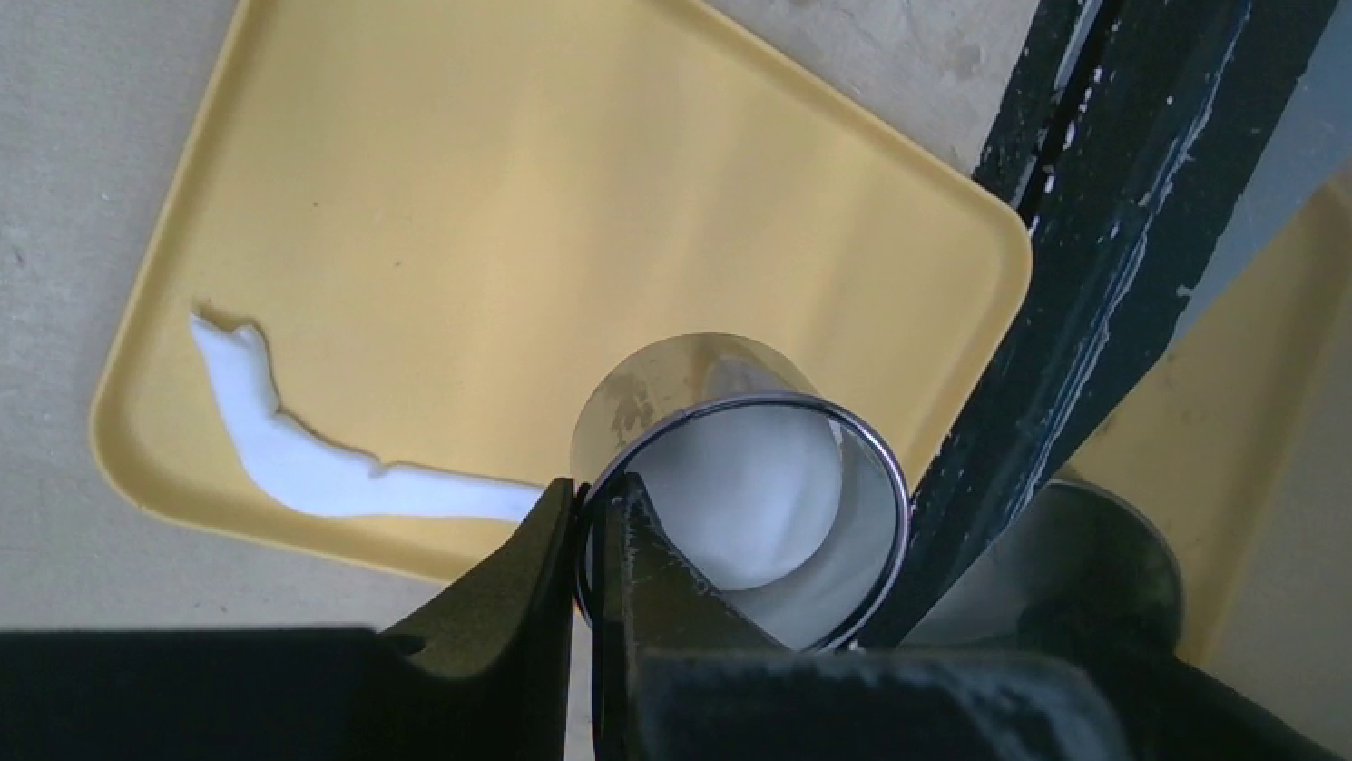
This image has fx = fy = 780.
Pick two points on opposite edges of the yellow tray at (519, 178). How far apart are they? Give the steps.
Actual size ≈ 30.8 cm
Edge pixels: (185, 149), (944, 431)
Size in pixels = sqrt((944 - 185)^2 + (431 - 149)^2) = 810 px
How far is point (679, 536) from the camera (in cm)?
15.0
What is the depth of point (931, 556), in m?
0.385
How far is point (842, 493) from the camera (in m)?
0.152
